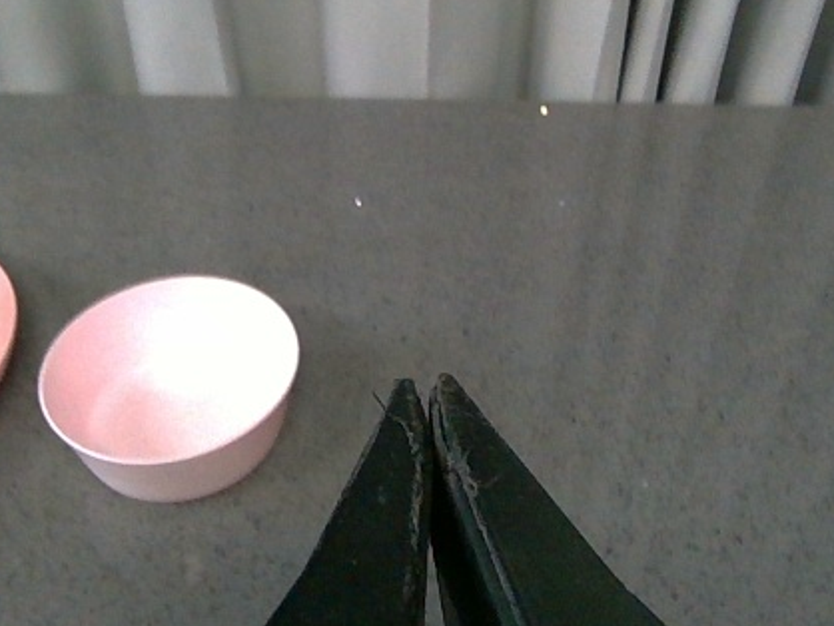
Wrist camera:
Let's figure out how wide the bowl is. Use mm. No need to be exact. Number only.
122
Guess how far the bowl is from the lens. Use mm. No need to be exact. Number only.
424
